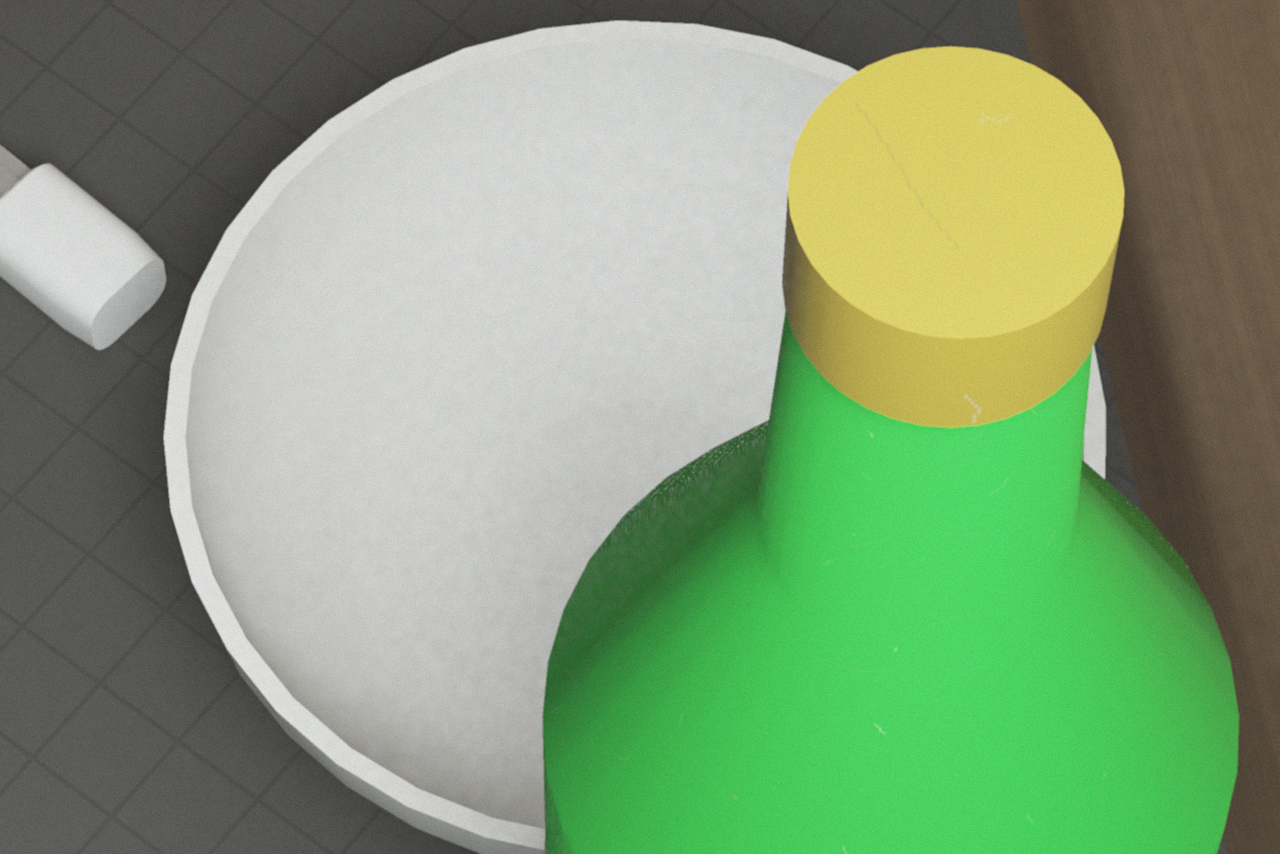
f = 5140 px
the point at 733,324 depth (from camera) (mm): 784
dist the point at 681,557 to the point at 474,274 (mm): 253
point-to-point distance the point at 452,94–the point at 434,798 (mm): 115
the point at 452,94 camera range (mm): 761
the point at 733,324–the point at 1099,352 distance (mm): 57
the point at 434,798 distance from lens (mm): 704
